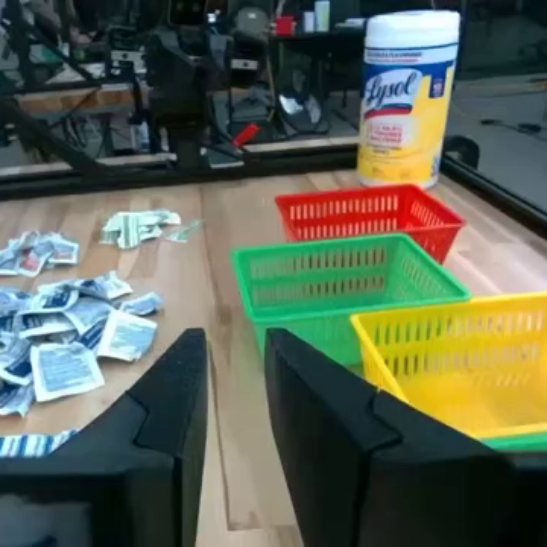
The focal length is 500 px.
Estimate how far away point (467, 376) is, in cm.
34.2
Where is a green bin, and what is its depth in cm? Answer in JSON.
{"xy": [312, 281], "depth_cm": 43.2}
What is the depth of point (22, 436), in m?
0.329
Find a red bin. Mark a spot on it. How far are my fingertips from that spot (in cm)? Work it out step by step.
Where the fingertips would meet: at (248, 358), depth ≈ 10.9 cm
Red bin: at (362, 211), depth ≈ 53.1 cm
Forward = object depth - fingertip depth = 53.1 - 10.9 = 42.2 cm
Right of the fingertips ≈ 16.3 cm
Down from the fingertips ≈ -8.5 cm
Straight-line distance = sqrt(forward^2 + right^2 + down^2) = sqrt(42.2^2 + 16.3^2 + (-8.5)^2) = 46.0 cm
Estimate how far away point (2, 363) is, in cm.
37.2
